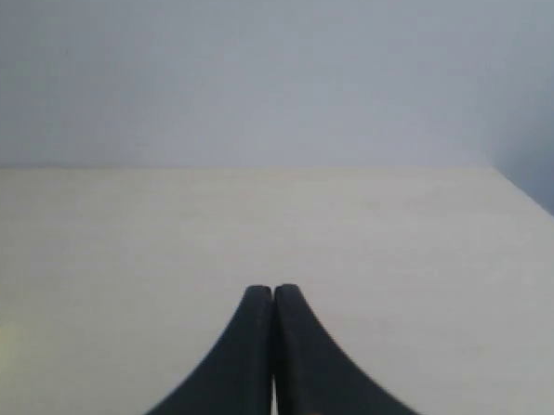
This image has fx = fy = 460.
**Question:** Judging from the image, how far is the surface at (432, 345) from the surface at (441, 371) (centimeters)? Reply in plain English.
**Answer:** approx 2.6 cm

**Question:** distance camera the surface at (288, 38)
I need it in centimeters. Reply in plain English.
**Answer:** Roughly 60.3 cm.

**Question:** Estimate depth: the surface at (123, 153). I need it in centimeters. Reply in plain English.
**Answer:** 66.8 cm or so.

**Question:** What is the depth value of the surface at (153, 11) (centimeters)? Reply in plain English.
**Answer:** The surface at (153, 11) sits about 57.8 cm away.

